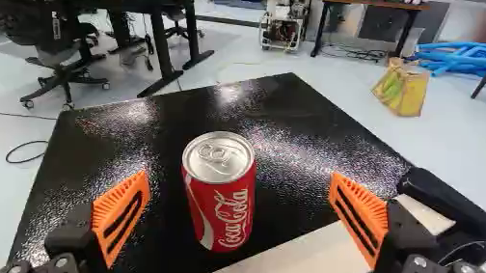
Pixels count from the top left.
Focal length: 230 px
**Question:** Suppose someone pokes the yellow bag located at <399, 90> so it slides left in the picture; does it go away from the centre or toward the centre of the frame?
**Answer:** toward the centre

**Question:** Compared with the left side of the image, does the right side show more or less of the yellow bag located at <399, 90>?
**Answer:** more

